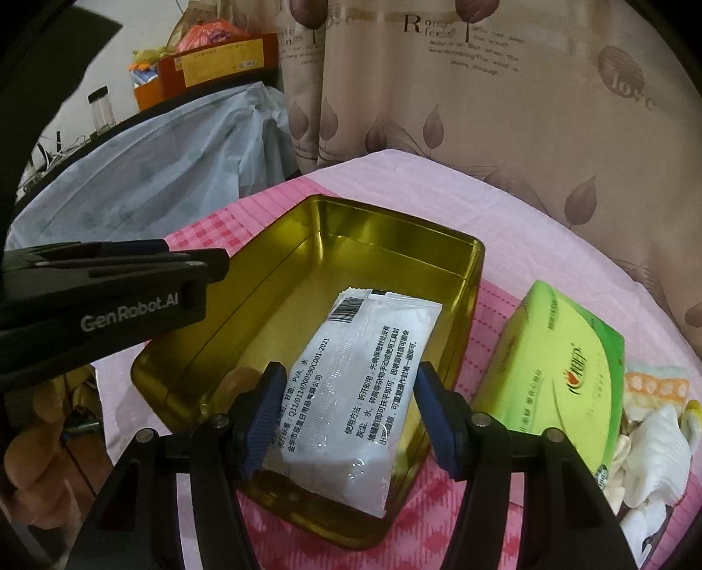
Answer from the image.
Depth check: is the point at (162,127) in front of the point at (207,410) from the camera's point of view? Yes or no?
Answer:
no
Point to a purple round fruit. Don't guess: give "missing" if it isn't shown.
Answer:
missing
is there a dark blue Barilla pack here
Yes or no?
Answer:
no
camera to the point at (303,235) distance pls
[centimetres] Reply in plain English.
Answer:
From where the picture was taken, the point at (303,235) is about 26.9 cm away.
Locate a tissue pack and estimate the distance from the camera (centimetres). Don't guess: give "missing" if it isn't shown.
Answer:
(557,377), 10.6 cm
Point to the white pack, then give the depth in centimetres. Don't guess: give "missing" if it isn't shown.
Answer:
(360,395), 10.4 cm
